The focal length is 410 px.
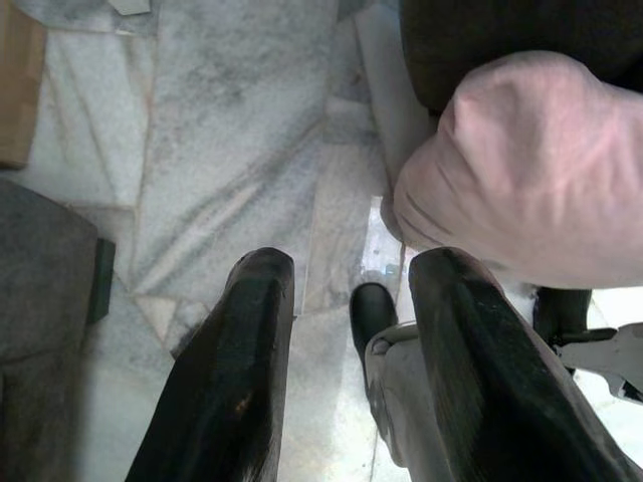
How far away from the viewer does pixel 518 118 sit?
11.90 inches

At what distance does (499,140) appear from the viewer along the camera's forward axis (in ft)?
1.044

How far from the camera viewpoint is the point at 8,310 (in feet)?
1.393

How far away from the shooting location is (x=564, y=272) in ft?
1.403

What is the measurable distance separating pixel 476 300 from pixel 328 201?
565mm

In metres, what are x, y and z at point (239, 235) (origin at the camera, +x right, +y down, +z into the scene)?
(-0.134, -0.005, 0.636)

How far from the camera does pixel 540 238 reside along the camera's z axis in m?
0.374

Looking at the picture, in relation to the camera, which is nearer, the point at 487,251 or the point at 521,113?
the point at 521,113

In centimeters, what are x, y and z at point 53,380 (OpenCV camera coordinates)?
(-34.0, 17.8, 50.4)

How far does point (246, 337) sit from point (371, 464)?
64.4cm

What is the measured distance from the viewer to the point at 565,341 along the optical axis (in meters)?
0.553

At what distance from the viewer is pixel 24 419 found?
1.516 ft

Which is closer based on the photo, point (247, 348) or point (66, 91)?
point (247, 348)

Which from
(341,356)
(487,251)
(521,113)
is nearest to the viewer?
(521,113)

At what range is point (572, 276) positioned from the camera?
437mm

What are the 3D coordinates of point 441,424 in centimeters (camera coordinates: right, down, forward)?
(2.3, 3.8, 8.1)

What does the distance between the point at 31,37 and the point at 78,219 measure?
34.7cm

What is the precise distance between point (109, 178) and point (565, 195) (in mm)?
640

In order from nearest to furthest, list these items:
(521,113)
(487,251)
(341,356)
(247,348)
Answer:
(247,348) → (521,113) → (487,251) → (341,356)

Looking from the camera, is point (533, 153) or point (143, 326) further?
point (143, 326)

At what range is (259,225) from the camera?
0.635 metres

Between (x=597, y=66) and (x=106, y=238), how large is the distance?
671mm

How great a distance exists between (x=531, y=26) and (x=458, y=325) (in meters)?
0.303
